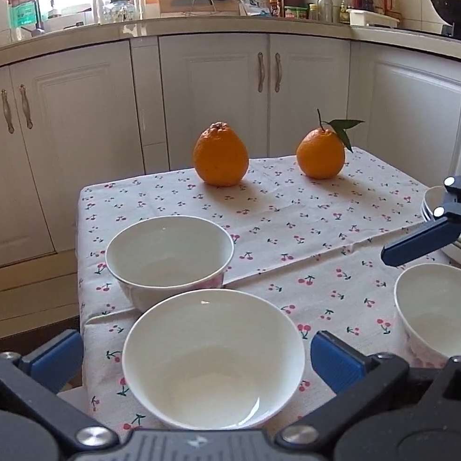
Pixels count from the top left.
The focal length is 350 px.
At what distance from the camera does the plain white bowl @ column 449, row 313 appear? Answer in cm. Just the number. 25.0
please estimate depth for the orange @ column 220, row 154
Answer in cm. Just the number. 47.6
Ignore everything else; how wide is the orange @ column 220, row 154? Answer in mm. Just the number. 87
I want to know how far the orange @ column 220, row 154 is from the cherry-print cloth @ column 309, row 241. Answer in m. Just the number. 0.179
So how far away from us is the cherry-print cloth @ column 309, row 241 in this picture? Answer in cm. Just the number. 38.9
